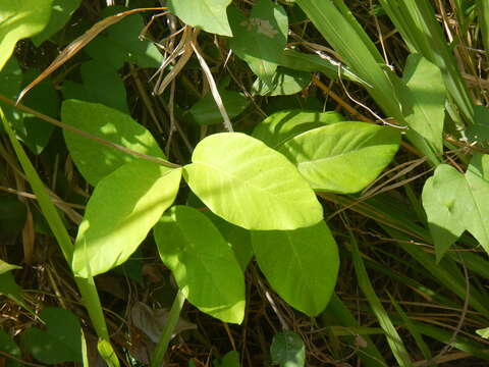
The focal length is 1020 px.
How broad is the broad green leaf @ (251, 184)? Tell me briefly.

Edge to edge, the broad green leaf @ (251, 184) spans 4.4 cm.

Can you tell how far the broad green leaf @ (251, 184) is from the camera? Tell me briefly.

The broad green leaf @ (251, 184) sits 53.6 cm from the camera.

